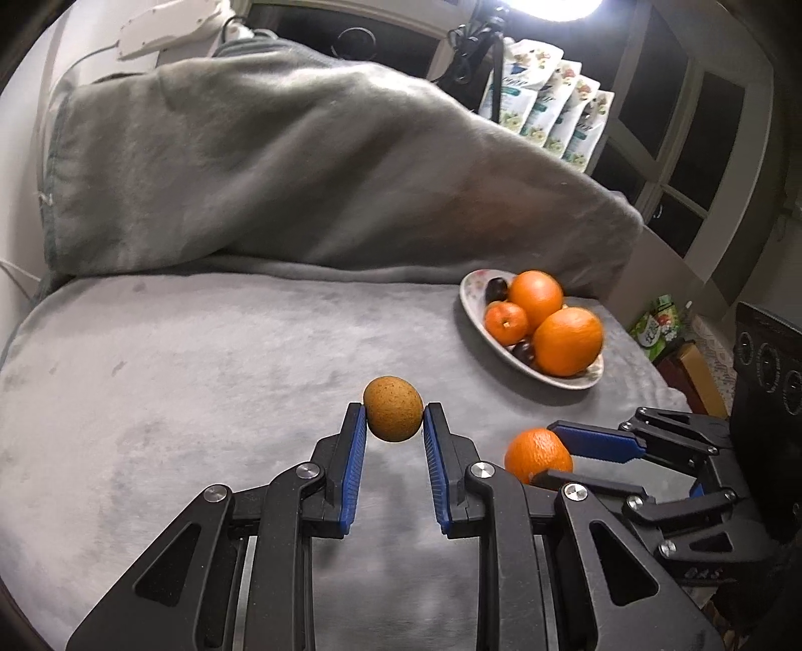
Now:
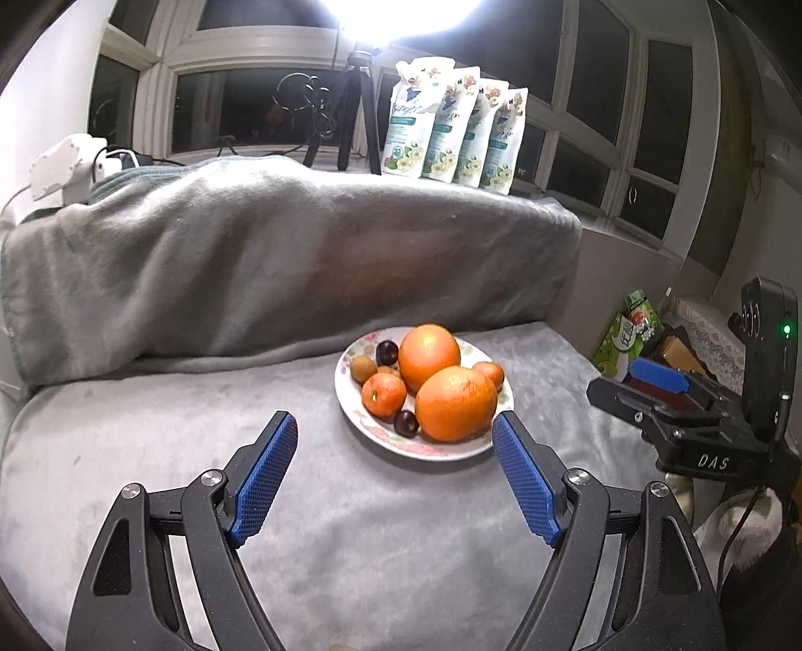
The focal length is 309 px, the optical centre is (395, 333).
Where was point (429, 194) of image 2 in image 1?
[550, 158]
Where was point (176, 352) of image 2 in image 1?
[266, 253]
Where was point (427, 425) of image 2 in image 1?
[547, 356]
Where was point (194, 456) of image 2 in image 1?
[305, 365]
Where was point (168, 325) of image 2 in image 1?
[275, 216]
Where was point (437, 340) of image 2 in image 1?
[546, 285]
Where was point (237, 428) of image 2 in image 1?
[356, 339]
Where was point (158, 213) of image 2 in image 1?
[312, 88]
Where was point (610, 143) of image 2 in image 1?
[651, 157]
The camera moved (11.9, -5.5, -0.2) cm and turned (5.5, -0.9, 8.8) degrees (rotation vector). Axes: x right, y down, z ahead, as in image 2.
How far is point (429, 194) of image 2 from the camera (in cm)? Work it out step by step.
In image 1: (550, 158)
Lens distortion: too large to triangulate
Depth by eye ≈ 30.8 cm
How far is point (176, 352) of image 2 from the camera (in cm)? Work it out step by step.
In image 1: (266, 253)
Lens distortion: too large to triangulate
Depth by eye ≈ 28.6 cm
